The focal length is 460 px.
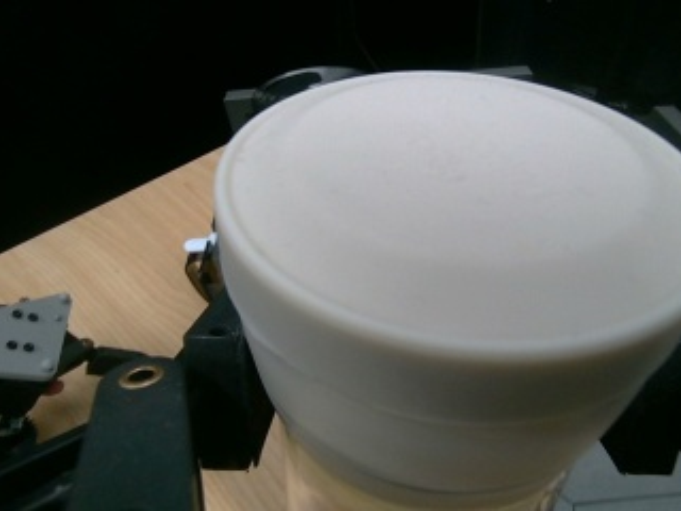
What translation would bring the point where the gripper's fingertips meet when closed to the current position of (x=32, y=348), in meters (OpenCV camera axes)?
(-0.157, 0.036, 0.110)

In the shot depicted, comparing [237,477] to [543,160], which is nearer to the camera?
[543,160]

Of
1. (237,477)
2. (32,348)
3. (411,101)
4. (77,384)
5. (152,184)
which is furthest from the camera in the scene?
(152,184)

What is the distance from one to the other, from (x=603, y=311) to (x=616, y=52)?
1990 millimetres

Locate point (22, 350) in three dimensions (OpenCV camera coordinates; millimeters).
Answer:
(-141, 42, 219)

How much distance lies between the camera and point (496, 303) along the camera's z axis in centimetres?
4.6

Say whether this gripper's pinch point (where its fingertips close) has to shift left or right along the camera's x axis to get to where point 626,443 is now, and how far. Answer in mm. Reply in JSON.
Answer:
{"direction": "right", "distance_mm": 27}

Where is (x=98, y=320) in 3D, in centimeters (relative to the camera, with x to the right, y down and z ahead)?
(-18.3, 5.0, 37.0)

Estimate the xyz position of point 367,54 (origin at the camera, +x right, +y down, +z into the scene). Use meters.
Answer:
(0.070, -0.511, 1.170)

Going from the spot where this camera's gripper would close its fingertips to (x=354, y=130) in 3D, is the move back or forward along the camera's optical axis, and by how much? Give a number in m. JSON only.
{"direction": "back", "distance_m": 0.044}

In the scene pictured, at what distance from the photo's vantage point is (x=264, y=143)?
0.066m

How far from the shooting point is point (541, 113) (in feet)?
0.227

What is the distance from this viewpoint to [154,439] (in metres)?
0.057

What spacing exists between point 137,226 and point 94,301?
0.302ft

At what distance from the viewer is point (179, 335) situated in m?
0.353

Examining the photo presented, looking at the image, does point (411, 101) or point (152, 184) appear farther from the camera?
point (152, 184)

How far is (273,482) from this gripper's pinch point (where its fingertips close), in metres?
0.211

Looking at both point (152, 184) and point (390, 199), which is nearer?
point (390, 199)

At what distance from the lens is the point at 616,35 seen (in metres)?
1.562

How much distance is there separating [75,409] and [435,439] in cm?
32.9

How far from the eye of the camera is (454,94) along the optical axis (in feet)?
0.242

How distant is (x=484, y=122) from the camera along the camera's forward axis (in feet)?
0.223

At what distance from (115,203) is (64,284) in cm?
11.2

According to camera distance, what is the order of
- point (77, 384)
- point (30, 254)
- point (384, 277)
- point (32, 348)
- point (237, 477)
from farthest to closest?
point (30, 254) → point (77, 384) → point (237, 477) → point (32, 348) → point (384, 277)

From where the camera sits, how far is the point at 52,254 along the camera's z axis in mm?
430

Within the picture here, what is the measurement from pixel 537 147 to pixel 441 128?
0.014 m

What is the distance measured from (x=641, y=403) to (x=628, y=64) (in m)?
1.927
